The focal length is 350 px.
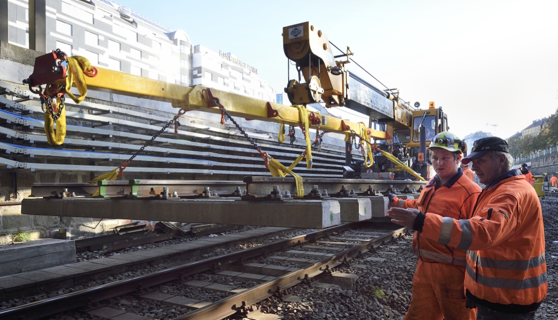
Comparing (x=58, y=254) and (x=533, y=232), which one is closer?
(x=533, y=232)

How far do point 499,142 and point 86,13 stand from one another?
36329 mm

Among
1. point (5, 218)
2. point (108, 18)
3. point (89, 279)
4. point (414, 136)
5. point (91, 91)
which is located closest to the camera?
point (89, 279)

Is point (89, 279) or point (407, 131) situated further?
point (407, 131)

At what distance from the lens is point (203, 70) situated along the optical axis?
151 ft

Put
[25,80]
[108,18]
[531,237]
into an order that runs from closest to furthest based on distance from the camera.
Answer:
[531,237] < [25,80] < [108,18]

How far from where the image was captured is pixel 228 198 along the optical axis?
5037mm

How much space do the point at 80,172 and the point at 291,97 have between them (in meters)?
5.93

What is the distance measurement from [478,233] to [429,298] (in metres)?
1.08

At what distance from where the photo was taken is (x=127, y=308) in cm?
411

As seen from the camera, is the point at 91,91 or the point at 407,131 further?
the point at 407,131

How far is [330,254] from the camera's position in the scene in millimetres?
6596

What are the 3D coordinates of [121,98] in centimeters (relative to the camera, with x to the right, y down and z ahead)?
(-427, -168, 960)

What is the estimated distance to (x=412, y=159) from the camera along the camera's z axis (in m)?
11.4

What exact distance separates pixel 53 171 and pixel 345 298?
7.21 meters

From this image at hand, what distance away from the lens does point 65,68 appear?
397 cm

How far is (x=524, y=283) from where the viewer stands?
82.1 inches

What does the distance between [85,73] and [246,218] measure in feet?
8.67

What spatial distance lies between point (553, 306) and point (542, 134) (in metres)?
55.4

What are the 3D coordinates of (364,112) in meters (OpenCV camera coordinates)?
(2.09, -1.15, 8.60)

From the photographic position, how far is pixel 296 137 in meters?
18.0

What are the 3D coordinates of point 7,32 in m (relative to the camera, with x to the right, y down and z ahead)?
(-6.14, -2.88, 7.97)

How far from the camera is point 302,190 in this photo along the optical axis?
4080mm
